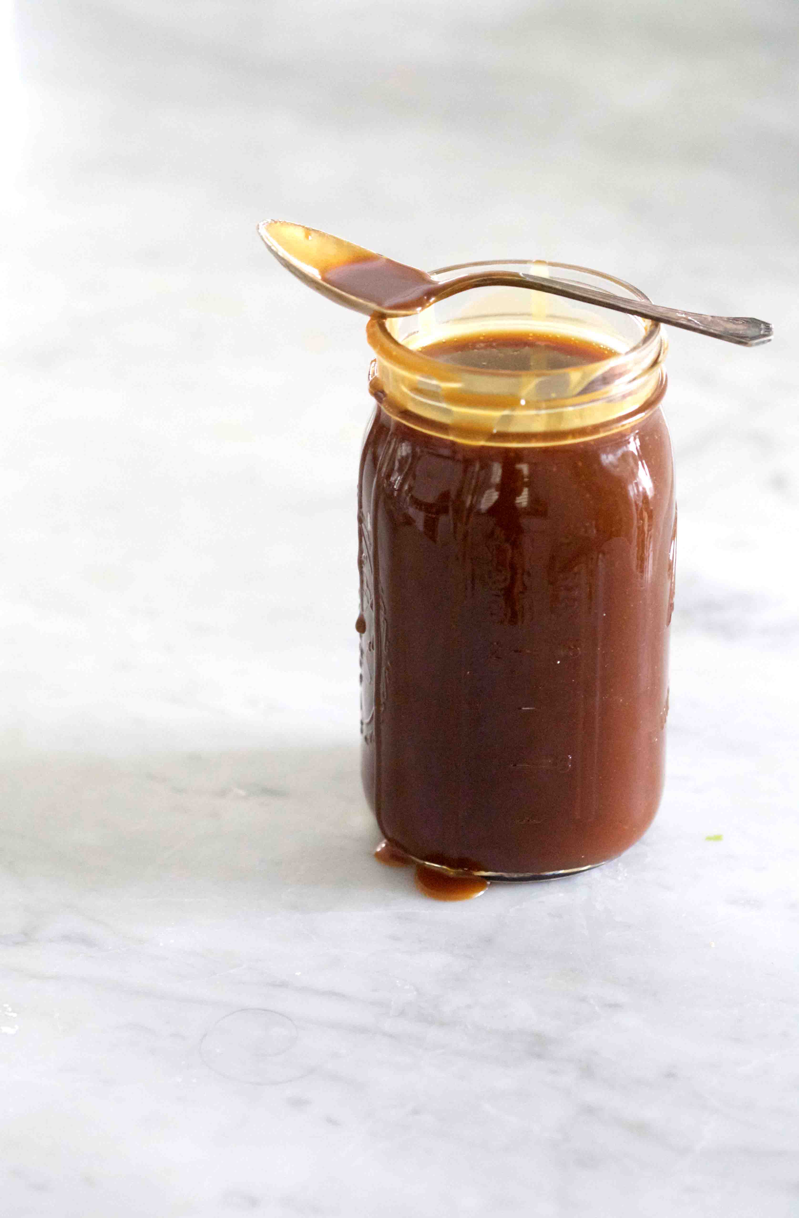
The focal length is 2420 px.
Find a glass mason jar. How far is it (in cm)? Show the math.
Pixel: (514, 588)
Edge pixels: (509, 876), (514, 267)
Size in the image = √((514 − 509)² + (876 − 267)²) = 609 px
Physical size ≈ 18.6 cm
Depth = focal length × physical size ÷ size in the image = 2420 × 18.6 ÷ 609 = 73.9 cm
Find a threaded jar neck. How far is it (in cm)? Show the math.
Pixel: (518, 390)
Edge pixels: (372, 368), (664, 358)
Size in the image = √((664 − 372)² + (368 − 358)²) = 292 px
Physical size ≈ 8.6 cm
Depth = focal length × physical size ÷ size in the image = 2420 × 8.6 ÷ 292 = 71.3 cm
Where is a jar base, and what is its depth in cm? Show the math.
Pixel: (501, 873)
Edge pixels: (408, 861), (608, 861)
Size in the image = 608 − 408 = 200 px
Physical size ≈ 6.4 cm
Depth = focal length × physical size ÷ size in the image = 2420 × 6.4 ÷ 200 = 77.4 cm
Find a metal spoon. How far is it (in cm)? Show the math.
Pixel: (419, 286)
Edge pixels: (269, 250), (770, 334)
Size in the image = √((770 − 269)² + (334 − 250)²) = 508 px
Physical size ≈ 15.2 cm
Depth = focal length × physical size ÷ size in the image = 2420 × 15.2 ÷ 508 = 72.4 cm
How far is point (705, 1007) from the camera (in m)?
0.732
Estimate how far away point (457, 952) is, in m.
0.758
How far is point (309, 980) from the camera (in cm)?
74.6
